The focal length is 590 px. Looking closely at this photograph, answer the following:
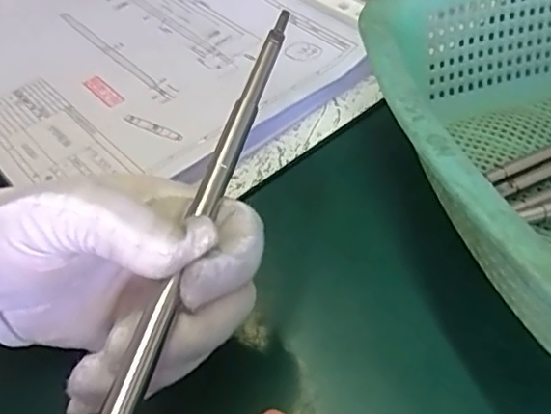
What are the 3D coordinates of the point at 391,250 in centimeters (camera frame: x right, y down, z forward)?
(5.7, 2.0, 28.3)

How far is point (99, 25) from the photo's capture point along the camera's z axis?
1.348ft

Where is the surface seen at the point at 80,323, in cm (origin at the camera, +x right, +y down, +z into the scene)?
(-7.4, 4.4, 24.1)

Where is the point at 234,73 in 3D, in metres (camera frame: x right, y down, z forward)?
(-0.024, -0.084, 0.364)

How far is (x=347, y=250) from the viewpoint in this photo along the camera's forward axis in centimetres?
29.5

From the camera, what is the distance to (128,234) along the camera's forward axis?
0.191 meters

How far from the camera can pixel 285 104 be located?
341 millimetres

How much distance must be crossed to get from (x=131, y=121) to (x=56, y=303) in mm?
139

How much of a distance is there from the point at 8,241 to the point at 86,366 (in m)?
0.048

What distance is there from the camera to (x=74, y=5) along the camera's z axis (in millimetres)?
429

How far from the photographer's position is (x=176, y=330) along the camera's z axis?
0.200m

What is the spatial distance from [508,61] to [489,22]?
0.029 meters

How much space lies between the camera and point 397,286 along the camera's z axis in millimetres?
275

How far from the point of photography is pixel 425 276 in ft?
0.889

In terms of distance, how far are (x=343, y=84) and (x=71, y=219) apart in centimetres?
20.4

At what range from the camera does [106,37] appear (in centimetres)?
39.9
